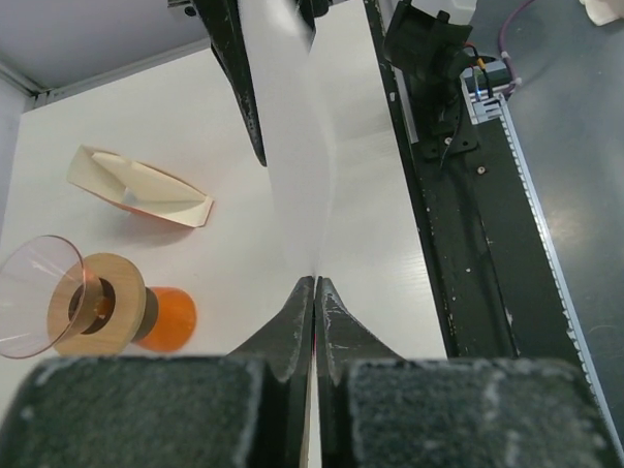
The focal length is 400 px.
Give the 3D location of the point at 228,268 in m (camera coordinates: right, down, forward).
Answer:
(-0.116, 0.048, 0.565)

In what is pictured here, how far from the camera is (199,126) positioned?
0.665 metres

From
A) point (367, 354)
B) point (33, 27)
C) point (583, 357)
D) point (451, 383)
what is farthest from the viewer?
point (33, 27)

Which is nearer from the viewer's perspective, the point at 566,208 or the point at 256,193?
the point at 566,208

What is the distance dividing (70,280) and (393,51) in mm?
446

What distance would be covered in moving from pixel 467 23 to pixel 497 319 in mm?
320

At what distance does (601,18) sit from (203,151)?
0.588 meters

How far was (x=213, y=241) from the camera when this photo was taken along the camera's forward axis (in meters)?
0.586

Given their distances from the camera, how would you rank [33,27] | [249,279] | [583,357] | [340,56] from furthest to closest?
[33,27]
[340,56]
[249,279]
[583,357]

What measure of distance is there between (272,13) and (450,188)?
0.405 meters

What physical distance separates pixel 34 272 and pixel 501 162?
54.5 cm

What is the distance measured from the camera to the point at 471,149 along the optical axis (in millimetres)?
510

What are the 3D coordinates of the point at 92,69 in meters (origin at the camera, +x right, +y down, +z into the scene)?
(-0.451, -0.337, 0.833)

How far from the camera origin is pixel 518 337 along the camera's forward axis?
0.432m

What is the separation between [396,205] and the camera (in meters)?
0.525

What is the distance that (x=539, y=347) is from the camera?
422 millimetres

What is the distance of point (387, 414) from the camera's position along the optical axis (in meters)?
0.032

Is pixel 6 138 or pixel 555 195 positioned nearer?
pixel 555 195

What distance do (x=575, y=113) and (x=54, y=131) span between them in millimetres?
859

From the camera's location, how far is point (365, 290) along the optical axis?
500mm

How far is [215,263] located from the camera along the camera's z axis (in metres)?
0.573

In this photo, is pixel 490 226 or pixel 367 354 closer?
pixel 367 354

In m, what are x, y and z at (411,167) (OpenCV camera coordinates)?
(0.134, -0.089, 0.540)
